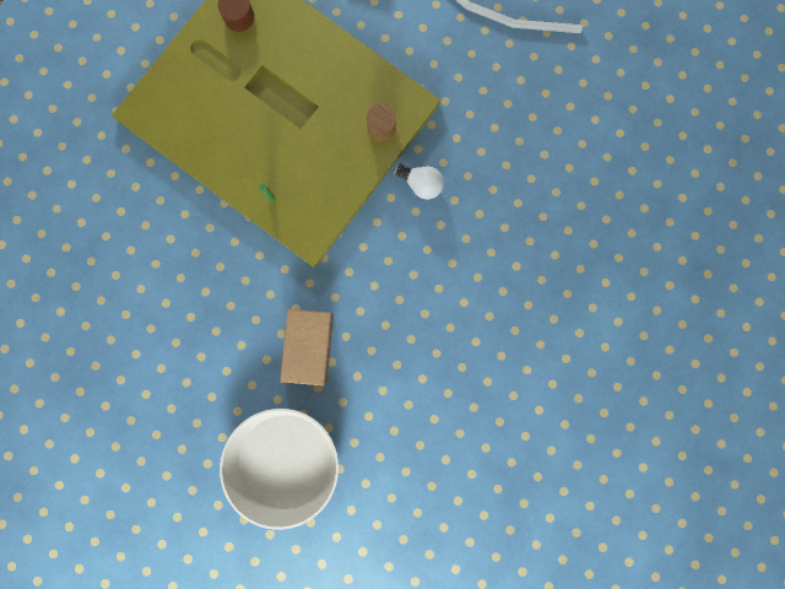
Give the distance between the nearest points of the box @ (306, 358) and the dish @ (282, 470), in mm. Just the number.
19
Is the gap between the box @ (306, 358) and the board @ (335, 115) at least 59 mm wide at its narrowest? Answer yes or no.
no
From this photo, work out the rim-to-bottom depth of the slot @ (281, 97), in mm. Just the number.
7
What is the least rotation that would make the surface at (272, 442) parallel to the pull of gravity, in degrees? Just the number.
90
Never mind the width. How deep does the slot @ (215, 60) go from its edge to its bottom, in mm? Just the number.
3
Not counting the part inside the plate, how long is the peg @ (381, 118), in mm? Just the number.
20
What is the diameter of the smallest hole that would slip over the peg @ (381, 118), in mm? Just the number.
23
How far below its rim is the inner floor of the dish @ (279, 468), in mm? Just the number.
24
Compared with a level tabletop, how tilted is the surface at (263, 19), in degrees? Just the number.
0
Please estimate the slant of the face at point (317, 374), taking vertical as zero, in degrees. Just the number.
89
